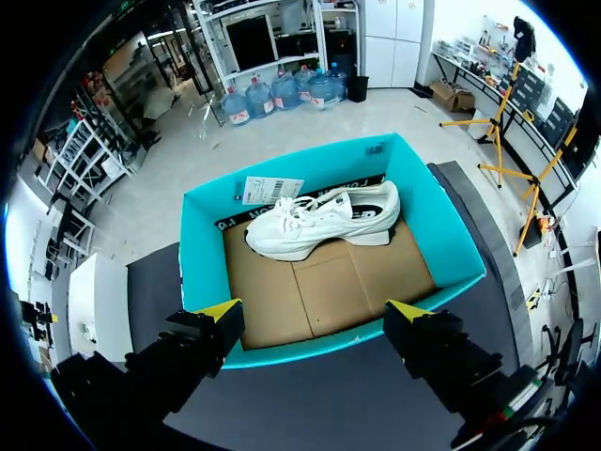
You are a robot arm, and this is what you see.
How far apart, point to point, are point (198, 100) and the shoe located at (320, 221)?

406.3 cm

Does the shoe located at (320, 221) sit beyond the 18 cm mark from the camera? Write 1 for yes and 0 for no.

1

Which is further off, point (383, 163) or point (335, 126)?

point (335, 126)

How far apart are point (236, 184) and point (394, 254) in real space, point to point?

32.4 cm

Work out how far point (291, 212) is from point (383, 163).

21.5 cm

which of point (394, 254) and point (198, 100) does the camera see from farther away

point (198, 100)

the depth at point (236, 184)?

31.6 cm

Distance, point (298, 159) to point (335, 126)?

170.5 cm

